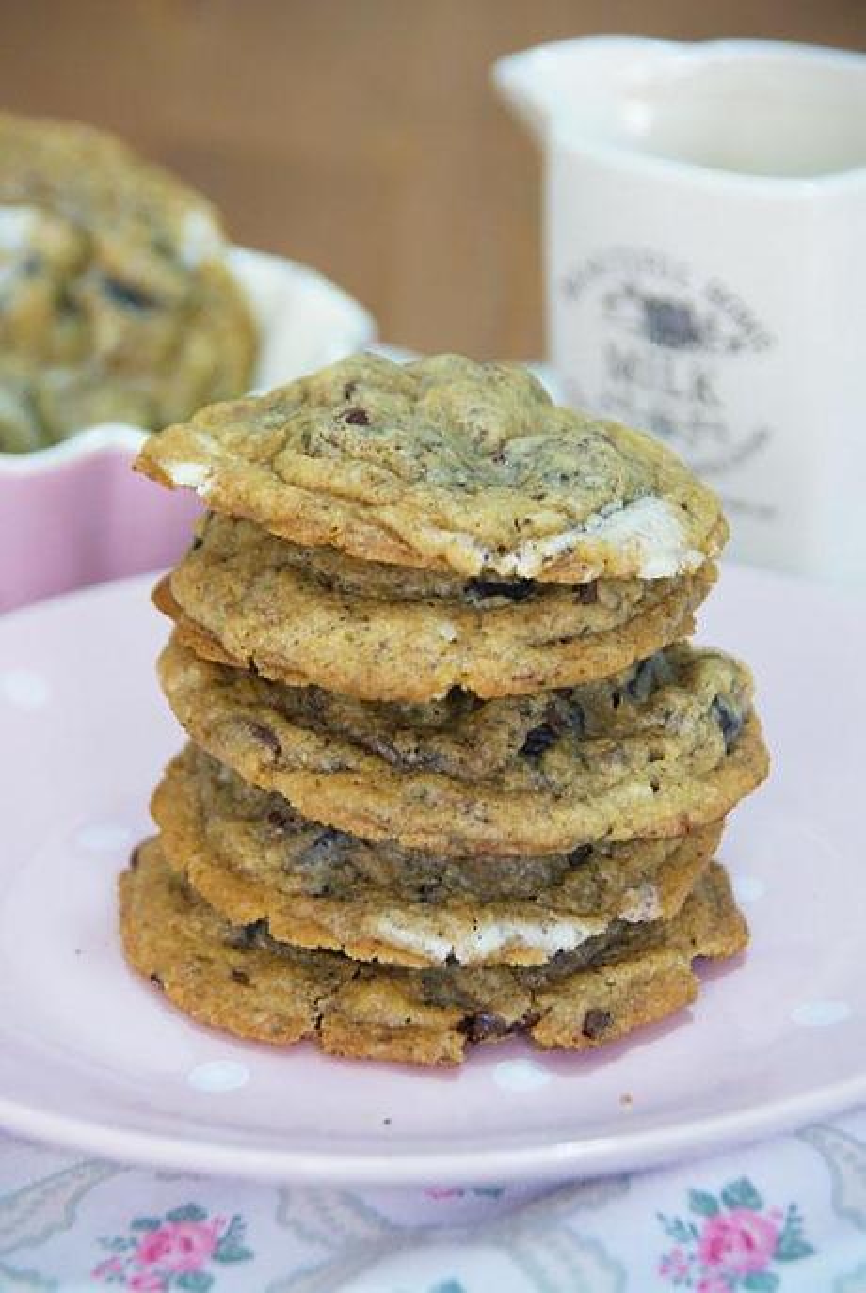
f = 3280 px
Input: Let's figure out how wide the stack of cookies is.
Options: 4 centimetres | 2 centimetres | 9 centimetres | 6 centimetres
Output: 9 centimetres
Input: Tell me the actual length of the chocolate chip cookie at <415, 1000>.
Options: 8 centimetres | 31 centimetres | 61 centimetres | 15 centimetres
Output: 8 centimetres
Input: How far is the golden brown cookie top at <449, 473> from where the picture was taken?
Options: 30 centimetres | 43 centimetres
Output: 43 centimetres
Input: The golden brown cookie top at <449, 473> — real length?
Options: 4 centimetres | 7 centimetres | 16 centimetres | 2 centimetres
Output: 7 centimetres
